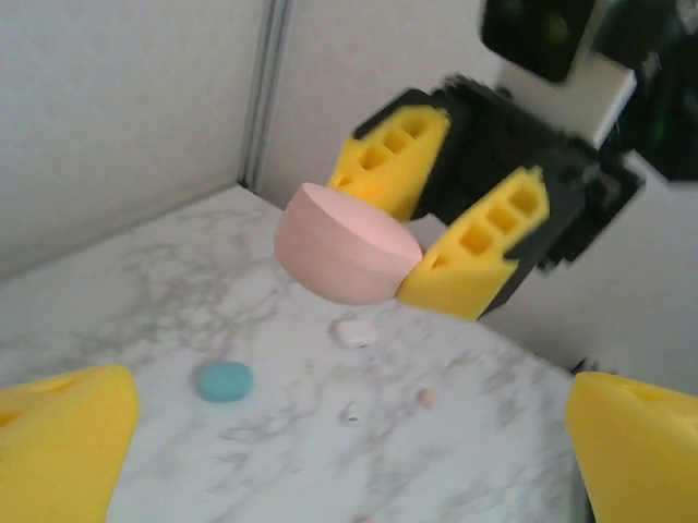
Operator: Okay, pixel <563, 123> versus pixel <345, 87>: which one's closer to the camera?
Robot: Pretty sure it's pixel <563, 123>.
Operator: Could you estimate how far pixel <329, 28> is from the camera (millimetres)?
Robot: Around 697 millimetres.
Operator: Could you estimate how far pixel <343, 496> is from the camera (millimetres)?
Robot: Pixel <343, 496> sits about 428 millimetres away.
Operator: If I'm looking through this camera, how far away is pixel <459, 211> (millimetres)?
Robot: The camera is 214 millimetres from pixel <459, 211>.
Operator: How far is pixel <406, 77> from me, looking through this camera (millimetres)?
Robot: Around 674 millimetres.
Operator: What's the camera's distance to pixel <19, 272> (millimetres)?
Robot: Somewhere near 530 millimetres.
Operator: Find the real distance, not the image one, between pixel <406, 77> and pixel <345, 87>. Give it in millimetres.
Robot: 112 millimetres
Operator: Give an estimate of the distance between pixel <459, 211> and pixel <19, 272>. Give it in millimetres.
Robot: Roughly 568 millimetres in a straight line.
